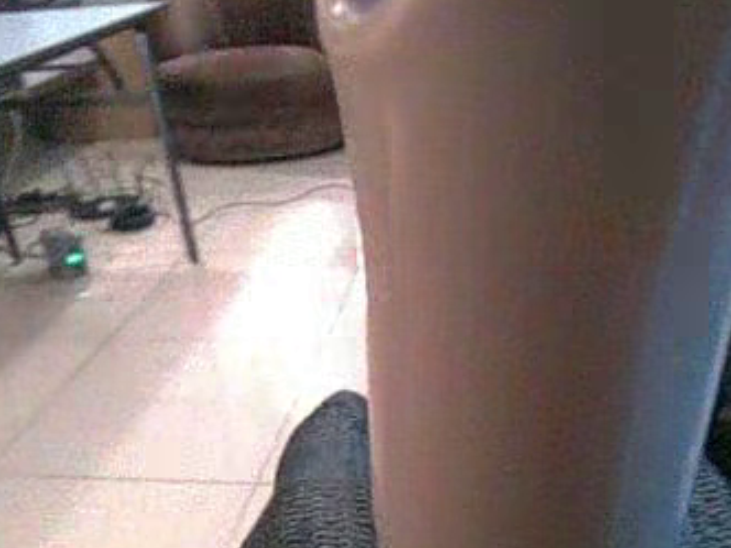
The broom handle at (525, 285) — depth (cm)?
=> It's about 5.6 cm away.
The point at (635, 16) — depth (cm)?
=> It's about 4.9 cm away.
The point at (560, 234) — depth (cm)?
=> It's about 5.4 cm away.
The point at (580, 249) — depth (cm)?
=> It's about 5.5 cm away.
The point at (699, 34) — depth (cm)?
=> It's about 4.9 cm away.
The point at (529, 157) — depth (cm)?
=> It's about 5.3 cm away.
From the camera, how far is the point at (608, 106) (cm)?
=> Around 5.1 cm.
